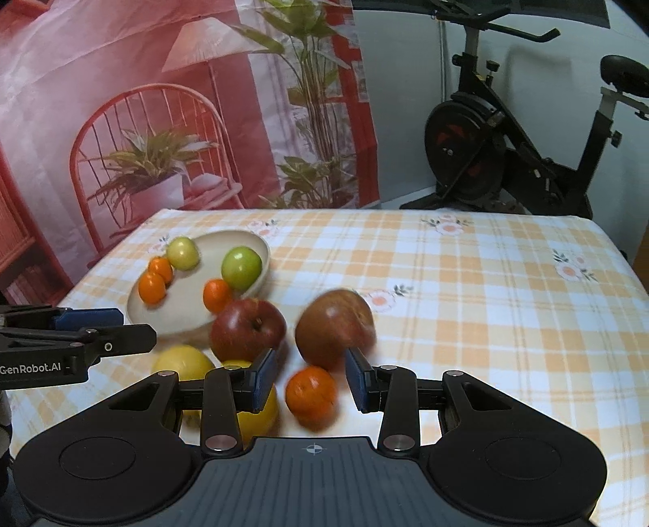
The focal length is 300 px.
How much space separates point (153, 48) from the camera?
47.1 cm

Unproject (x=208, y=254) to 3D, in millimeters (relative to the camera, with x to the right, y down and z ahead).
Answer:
(-148, -41, 419)

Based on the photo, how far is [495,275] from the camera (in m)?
0.287

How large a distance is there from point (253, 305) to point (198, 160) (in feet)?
1.979

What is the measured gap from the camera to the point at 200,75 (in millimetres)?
574

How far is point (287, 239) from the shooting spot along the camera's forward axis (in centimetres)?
42.6

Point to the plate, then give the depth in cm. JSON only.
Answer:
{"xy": [192, 280], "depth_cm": 38.1}

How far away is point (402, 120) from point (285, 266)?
127.1cm

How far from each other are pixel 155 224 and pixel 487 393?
67.3 centimetres

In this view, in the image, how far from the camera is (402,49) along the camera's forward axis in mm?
1058

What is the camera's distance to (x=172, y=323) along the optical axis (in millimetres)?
325

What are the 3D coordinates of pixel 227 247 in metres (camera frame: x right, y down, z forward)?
(-0.118, -0.049, 0.416)

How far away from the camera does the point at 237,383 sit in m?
0.098

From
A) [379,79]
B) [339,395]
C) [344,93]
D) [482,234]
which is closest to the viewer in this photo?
[339,395]

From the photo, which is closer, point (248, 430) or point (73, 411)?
point (248, 430)

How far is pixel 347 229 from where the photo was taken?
1.365ft

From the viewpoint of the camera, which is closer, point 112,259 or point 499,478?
point 499,478

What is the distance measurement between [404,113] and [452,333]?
53.60 inches
